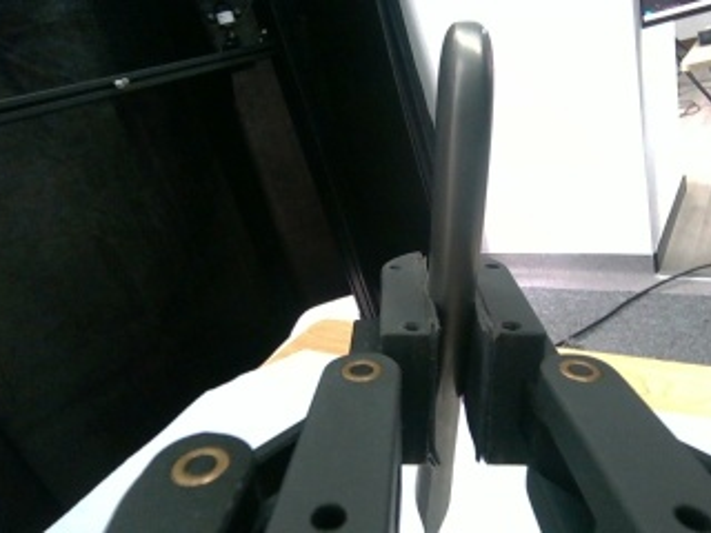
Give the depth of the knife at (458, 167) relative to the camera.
0.077 m
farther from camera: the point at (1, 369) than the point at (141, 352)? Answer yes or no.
no
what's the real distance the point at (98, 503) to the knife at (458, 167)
0.545 m
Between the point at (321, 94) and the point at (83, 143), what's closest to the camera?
the point at (83, 143)
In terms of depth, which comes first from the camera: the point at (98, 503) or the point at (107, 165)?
the point at (98, 503)
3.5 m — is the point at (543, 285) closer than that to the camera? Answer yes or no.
yes
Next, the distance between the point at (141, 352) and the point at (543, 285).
1.381 m
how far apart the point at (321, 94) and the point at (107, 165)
0.626 m
